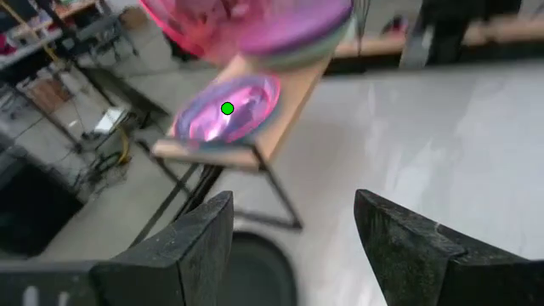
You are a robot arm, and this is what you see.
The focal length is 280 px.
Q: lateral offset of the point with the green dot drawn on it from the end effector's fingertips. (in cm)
left by 7.8
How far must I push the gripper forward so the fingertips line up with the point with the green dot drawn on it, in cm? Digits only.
29.3
